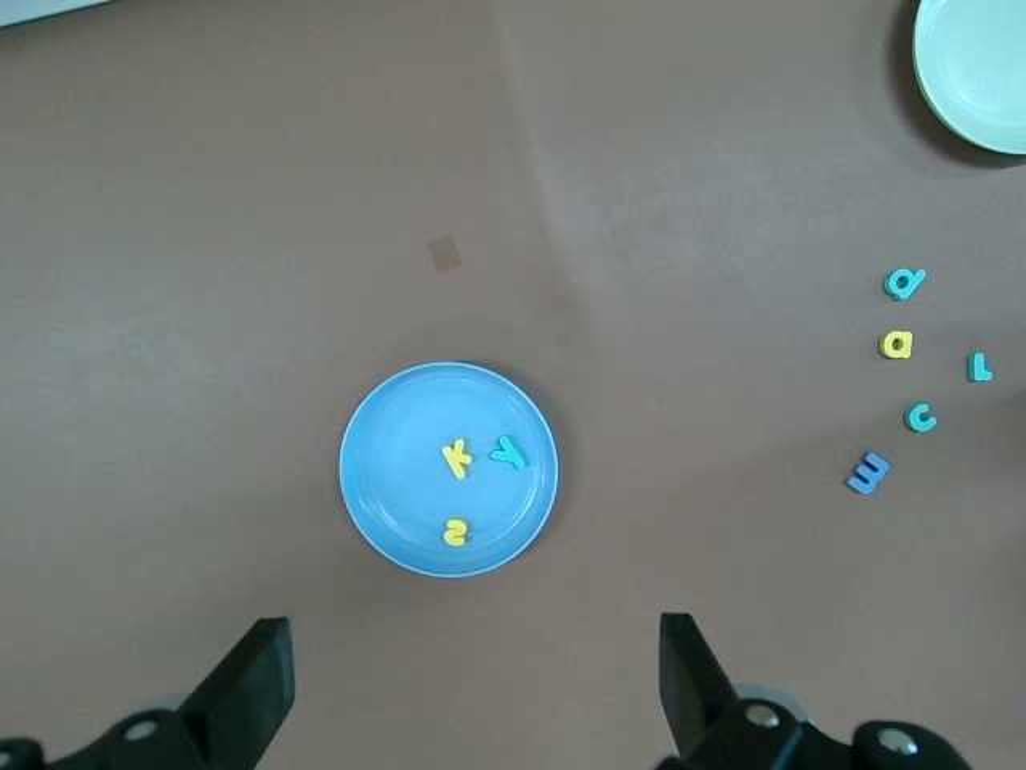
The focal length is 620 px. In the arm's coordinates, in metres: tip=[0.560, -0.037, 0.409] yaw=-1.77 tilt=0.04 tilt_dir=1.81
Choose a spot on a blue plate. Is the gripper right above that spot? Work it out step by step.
Blue plate: at (451, 467)
Spot straight below the gripper: (522, 414)
Offset right in the image: about -0.067 m
Offset up in the image: about -0.049 m
Image right, in the arm's axes = (cos(yaw), sin(yaw)) = (cos(-1.77), sin(-1.77)) = (-0.198, -0.980)
Image up, in the arm's axes = (-sin(yaw), cos(yaw)) = (0.980, -0.198)
Move = offset right * image right + offset up * image up = -0.067 * (-0.198, -0.980) + (-0.049) * (0.980, -0.198) = (-0.035, 0.075) m
Goal = tip + move = (0.560, -0.037) + (-0.035, 0.075) = (0.525, 0.038) m
Distance to move = sqrt((-0.035)^2 + 0.075^2) = 0.083 m
Lined up (within 0.02 m)? 0.083 >= 0.02, so no
